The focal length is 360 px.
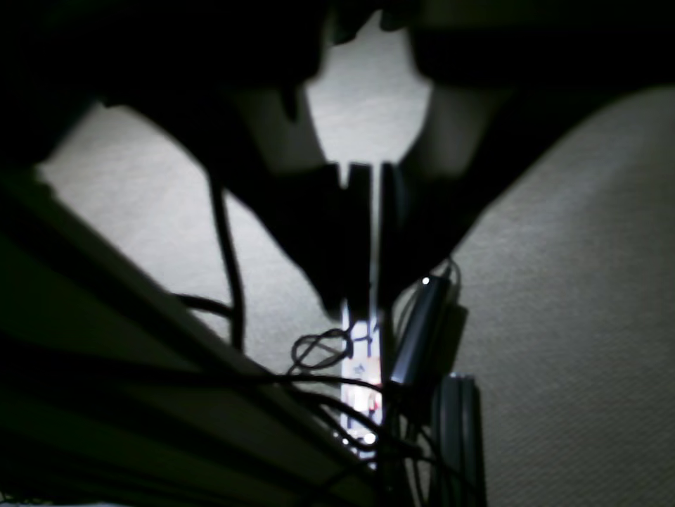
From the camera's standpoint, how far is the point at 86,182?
129.6 centimetres

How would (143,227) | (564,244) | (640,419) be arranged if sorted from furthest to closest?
(143,227), (564,244), (640,419)

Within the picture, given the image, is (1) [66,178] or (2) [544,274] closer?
(2) [544,274]

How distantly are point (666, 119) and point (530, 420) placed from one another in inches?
32.86

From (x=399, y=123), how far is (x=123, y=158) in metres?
0.949

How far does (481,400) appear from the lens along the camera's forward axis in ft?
1.934

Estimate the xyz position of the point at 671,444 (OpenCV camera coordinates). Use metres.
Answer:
(0.466, 0.266, 0.490)

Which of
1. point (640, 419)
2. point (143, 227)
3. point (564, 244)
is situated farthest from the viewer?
point (143, 227)

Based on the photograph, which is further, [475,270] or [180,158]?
[180,158]

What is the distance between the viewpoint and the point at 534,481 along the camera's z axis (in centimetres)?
51.2

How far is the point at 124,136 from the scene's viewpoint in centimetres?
143.7

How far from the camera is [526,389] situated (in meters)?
0.582

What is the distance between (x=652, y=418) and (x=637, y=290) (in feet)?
0.730

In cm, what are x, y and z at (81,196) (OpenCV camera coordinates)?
(-79.6, -17.7, 124.6)

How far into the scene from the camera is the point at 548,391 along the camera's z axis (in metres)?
0.573

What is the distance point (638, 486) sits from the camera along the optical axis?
0.475 metres

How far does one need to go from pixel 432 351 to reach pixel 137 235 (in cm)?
85.0

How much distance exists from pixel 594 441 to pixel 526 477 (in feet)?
0.372

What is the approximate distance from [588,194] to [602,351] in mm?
374

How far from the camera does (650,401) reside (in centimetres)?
52.9

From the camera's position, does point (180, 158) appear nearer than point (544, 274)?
No

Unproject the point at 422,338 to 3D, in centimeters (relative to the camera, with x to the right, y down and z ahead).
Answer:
(14.7, 14.9, 61.4)

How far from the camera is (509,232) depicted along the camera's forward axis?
0.779 metres
